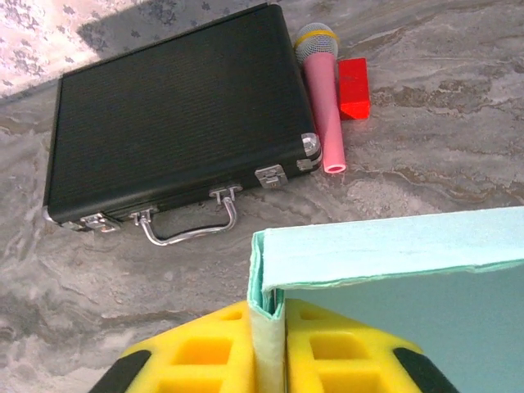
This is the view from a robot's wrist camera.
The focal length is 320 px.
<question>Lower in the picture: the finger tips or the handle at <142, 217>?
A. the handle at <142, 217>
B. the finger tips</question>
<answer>B</answer>
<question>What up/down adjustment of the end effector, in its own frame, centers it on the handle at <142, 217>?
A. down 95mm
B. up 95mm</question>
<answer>A</answer>
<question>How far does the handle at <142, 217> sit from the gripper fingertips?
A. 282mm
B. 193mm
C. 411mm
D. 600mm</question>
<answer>A</answer>
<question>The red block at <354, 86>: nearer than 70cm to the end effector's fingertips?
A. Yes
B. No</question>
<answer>A</answer>
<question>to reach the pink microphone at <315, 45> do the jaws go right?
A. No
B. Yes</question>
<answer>B</answer>
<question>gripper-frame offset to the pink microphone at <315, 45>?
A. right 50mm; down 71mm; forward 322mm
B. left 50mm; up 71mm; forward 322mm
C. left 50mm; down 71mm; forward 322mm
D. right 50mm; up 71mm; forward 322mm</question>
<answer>D</answer>
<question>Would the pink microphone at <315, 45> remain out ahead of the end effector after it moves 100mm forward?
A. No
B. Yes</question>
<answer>B</answer>
